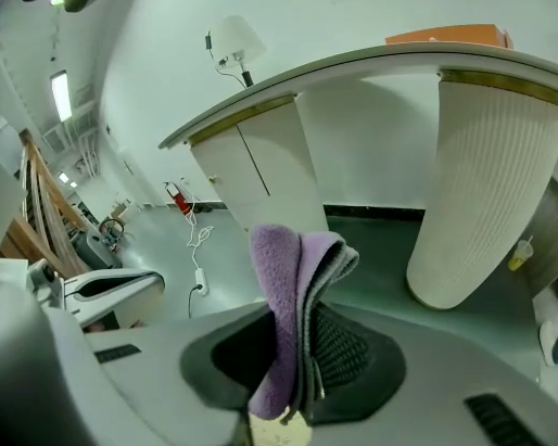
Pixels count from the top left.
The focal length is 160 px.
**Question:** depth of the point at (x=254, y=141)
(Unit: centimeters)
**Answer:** About 40.3 centimeters.

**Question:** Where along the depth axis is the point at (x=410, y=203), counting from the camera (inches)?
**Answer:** Roughly 28.0 inches from the viewpoint.

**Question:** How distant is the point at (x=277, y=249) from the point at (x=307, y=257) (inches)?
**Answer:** About 0.8 inches.

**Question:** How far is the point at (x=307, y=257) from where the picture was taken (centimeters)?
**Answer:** It's roughly 9.9 centimeters from the lens.

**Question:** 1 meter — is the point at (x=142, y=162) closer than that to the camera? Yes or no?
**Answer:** no

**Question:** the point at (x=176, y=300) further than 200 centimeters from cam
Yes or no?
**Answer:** no

